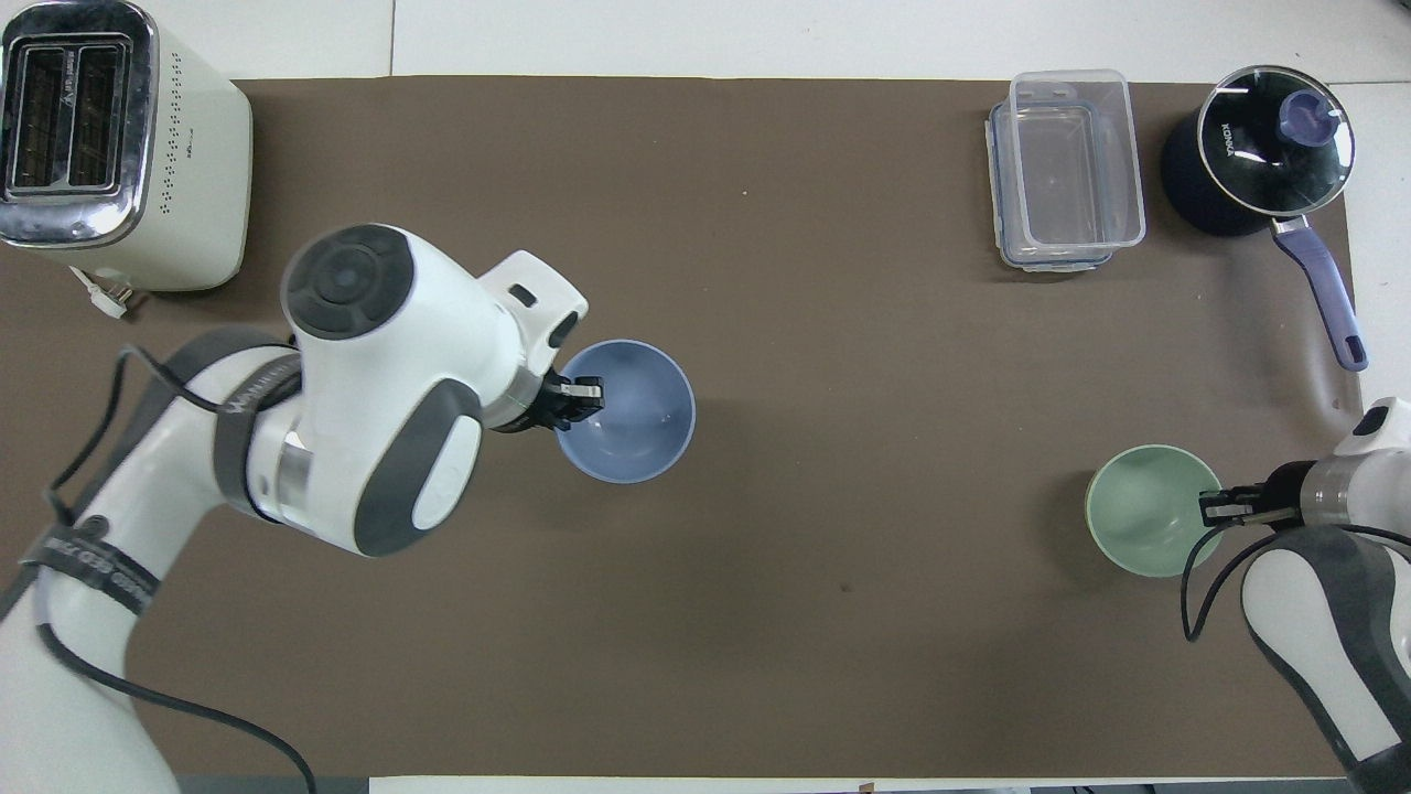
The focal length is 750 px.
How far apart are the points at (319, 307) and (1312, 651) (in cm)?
61.0
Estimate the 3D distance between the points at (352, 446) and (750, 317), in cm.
54.7
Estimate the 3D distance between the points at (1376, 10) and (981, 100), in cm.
49.5
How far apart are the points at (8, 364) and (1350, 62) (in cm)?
161.7
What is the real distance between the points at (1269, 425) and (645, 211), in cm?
74.9
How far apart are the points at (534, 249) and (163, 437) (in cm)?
51.8
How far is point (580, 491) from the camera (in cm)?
84.8
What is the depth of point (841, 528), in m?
0.842
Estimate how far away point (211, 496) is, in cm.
43.5
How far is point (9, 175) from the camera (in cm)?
70.8
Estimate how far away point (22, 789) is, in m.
0.300
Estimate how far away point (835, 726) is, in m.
0.815
